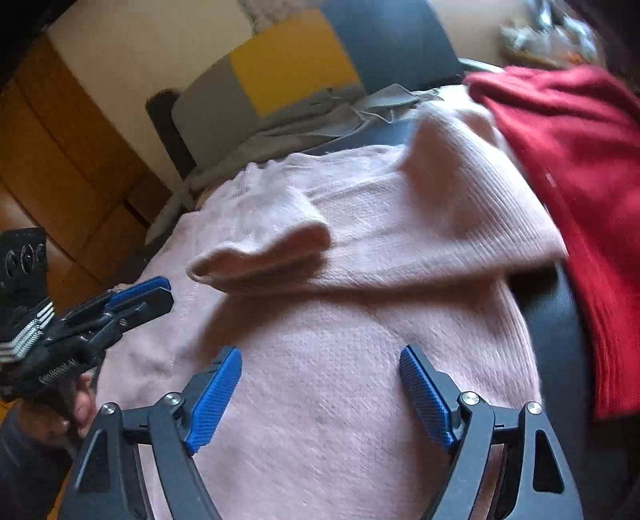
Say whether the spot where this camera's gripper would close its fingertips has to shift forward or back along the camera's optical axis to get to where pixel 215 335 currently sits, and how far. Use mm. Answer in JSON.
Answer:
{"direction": "forward", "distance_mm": 65}

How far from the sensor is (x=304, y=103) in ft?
2.195

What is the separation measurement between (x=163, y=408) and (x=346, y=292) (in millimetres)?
125

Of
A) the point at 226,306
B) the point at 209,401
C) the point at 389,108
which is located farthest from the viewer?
the point at 389,108

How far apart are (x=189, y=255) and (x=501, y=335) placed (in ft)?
1.151

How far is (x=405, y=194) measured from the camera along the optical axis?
0.182 m

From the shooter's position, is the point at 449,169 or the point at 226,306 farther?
the point at 226,306

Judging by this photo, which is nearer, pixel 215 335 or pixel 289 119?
pixel 215 335

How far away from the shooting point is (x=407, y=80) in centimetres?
57.1

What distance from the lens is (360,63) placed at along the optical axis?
568 mm

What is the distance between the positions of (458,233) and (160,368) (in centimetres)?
27.6

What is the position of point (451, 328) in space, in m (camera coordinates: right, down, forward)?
(0.072, 0.030, 0.118)

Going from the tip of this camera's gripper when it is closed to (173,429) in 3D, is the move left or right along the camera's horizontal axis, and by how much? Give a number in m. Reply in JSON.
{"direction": "left", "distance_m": 0.046}

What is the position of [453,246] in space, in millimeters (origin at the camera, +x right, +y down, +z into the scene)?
(80, -16, 130)

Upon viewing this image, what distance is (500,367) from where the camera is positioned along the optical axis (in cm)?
9.0

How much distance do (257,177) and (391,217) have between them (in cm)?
25.2

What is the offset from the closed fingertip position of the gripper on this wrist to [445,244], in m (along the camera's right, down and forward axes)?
(0.076, -0.055, 0.006)

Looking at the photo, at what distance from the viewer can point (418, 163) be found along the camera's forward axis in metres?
0.174

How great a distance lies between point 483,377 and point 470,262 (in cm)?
6.3

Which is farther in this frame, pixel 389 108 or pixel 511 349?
pixel 389 108

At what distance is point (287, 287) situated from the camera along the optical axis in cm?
17.6

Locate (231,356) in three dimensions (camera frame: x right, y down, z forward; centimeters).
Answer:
(-4.2, 4.0, 10.9)

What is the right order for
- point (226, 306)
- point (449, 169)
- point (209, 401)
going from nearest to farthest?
point (209, 401) → point (449, 169) → point (226, 306)

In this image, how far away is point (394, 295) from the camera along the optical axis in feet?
0.477

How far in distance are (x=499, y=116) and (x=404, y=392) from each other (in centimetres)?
26.1

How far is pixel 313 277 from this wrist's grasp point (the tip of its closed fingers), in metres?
0.055

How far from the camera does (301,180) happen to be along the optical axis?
10.89 inches
